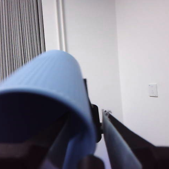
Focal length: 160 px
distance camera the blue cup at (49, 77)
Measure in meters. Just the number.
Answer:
0.112
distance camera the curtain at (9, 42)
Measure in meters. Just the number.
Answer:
1.843
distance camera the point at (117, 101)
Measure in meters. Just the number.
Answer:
1.583
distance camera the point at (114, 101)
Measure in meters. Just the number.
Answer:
1.578
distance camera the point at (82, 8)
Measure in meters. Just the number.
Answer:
1.487
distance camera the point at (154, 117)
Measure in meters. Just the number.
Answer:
1.207
